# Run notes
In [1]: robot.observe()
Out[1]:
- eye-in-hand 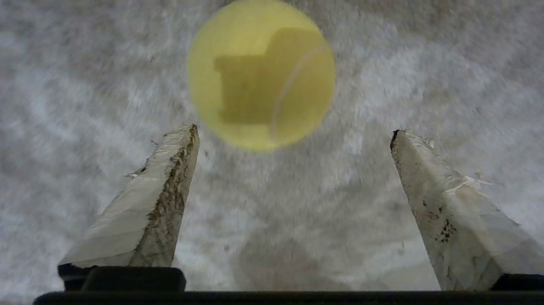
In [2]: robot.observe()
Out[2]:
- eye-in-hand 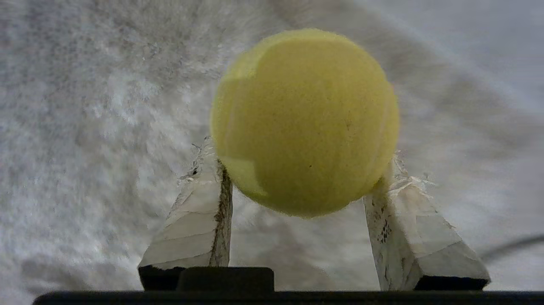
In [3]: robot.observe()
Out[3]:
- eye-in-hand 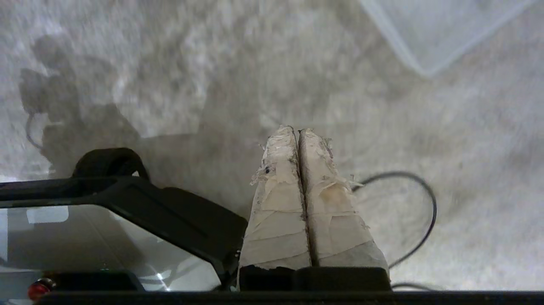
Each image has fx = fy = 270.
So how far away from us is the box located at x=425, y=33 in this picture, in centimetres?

The distance from the camera to the box located at x=425, y=33 is 44.7 cm.

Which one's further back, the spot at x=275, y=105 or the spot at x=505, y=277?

Comparing the spot at x=275, y=105 with the spot at x=505, y=277, the object at greater depth is the spot at x=505, y=277.

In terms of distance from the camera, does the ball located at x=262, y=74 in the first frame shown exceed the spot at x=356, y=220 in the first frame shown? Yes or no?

No.

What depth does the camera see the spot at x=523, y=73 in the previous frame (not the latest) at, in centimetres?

The spot at x=523, y=73 in the previous frame (not the latest) appears at a camera distance of 22.5 cm.

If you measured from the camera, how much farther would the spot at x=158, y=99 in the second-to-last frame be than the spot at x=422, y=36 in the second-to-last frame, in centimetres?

Along the depth axis, the spot at x=158, y=99 in the second-to-last frame lies beyond the spot at x=422, y=36 in the second-to-last frame by 3.4 cm.

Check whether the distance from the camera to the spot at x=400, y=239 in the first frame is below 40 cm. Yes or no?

Yes.

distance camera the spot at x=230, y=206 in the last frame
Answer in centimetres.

Looking through the camera, the spot at x=230, y=206 in the last frame is about 58.6 cm away.

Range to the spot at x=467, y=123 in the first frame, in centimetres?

The camera sees the spot at x=467, y=123 in the first frame at a depth of 18.0 cm.

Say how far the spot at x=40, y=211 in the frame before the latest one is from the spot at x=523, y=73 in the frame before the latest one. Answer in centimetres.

In the real scene, the spot at x=40, y=211 in the frame before the latest one and the spot at x=523, y=73 in the frame before the latest one are separated by 50.8 cm, point to point.

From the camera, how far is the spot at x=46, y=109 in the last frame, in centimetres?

By my estimate, the spot at x=46, y=109 in the last frame is 53.3 cm from the camera.

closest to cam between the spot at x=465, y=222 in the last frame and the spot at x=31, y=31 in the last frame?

Of the spot at x=465, y=222 in the last frame and the spot at x=31, y=31 in the last frame, the one in front from the camera's view is the spot at x=31, y=31 in the last frame.

